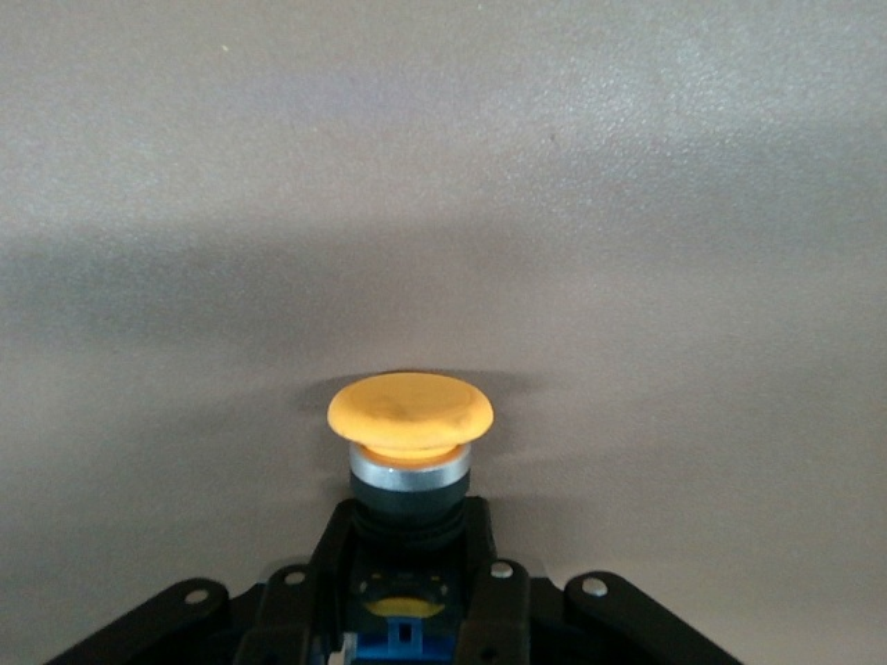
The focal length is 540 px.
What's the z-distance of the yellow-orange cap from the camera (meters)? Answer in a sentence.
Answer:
It's about 0.124 m away.
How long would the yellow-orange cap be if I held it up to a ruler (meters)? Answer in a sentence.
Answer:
That's around 0.039 m.
